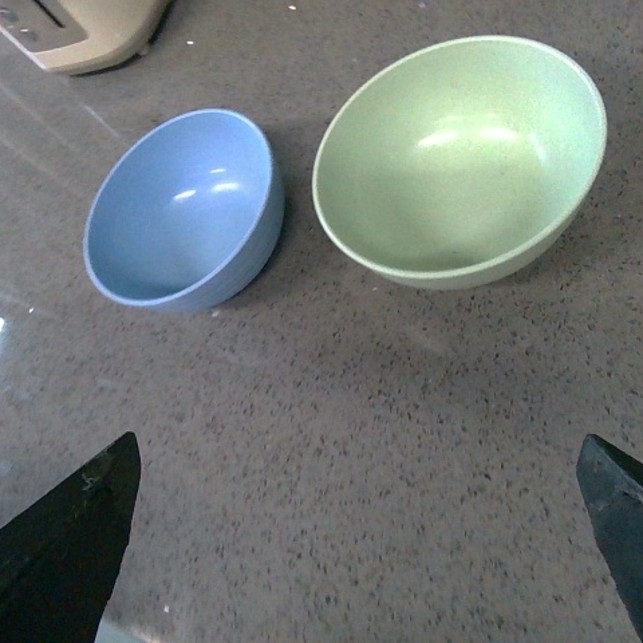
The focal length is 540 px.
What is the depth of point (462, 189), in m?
0.28
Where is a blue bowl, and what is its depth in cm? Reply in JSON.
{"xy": [185, 220], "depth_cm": 35.6}
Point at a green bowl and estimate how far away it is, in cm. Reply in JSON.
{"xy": [456, 166], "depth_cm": 28.5}
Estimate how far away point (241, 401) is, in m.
0.30
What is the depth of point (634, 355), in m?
0.23
